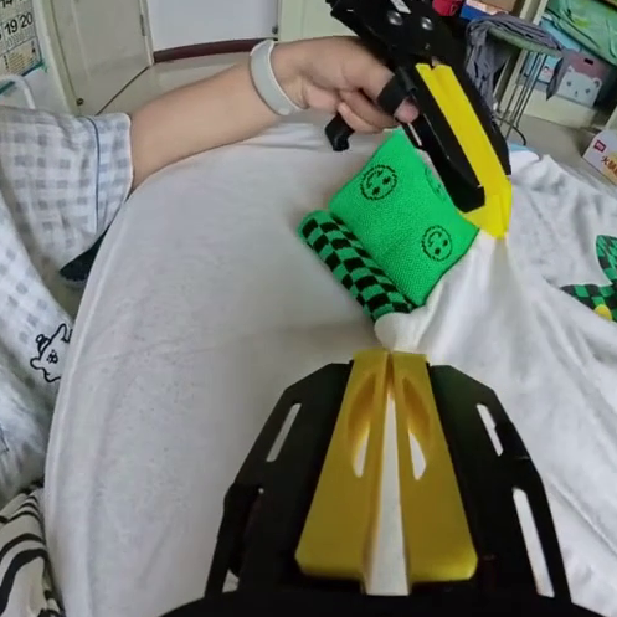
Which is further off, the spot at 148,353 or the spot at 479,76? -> The spot at 479,76 is the farther one.
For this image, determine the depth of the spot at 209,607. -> The camera is 45 mm from the spot at 209,607.
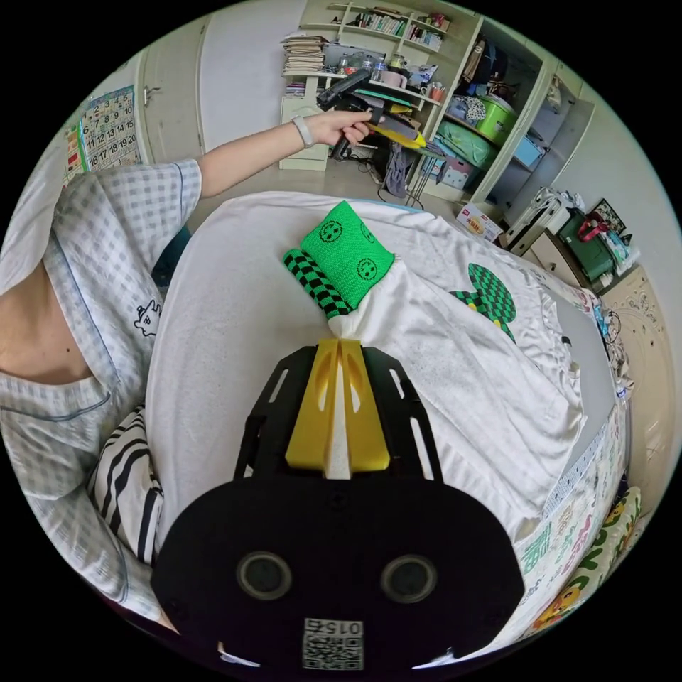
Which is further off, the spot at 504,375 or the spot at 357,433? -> The spot at 504,375 is the farther one.
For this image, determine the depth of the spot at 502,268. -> The camera is 352 mm from the spot at 502,268.
